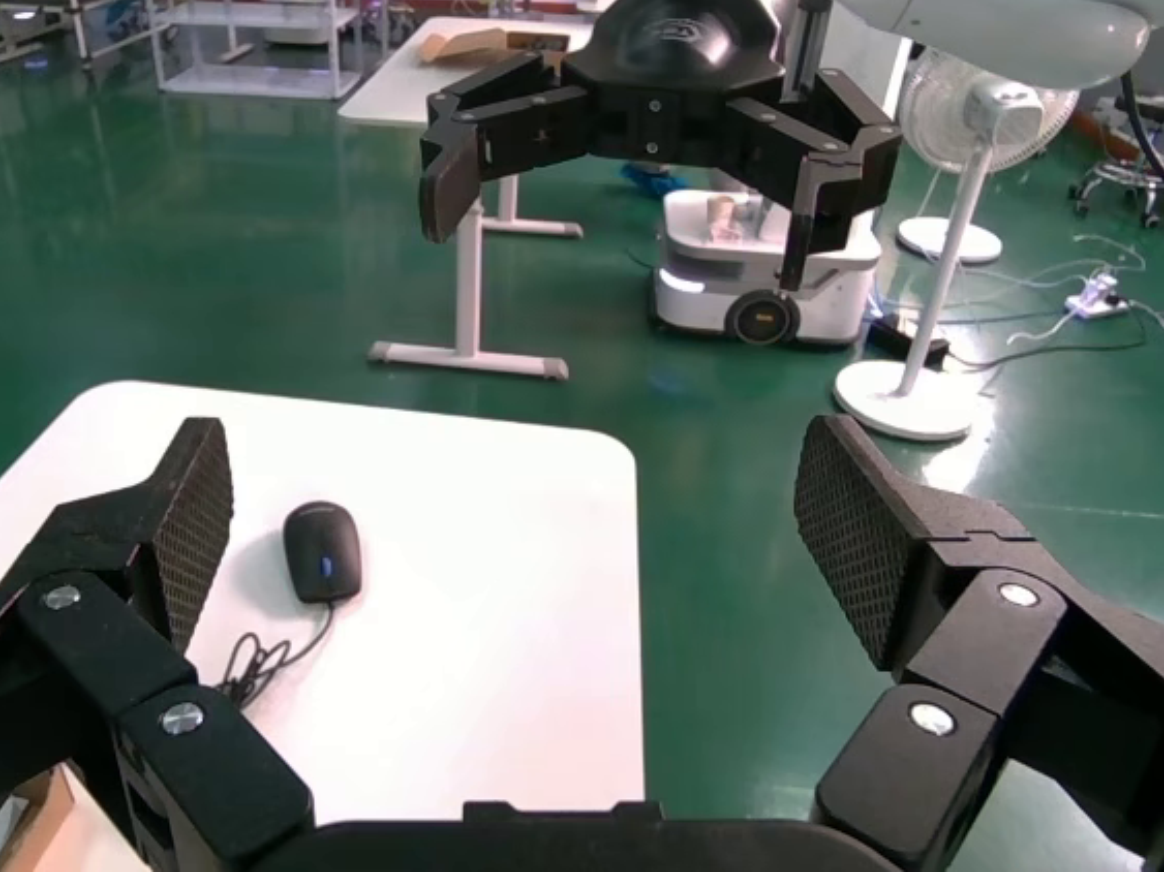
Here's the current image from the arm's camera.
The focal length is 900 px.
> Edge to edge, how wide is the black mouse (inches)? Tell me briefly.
I'd estimate 2.2 inches.
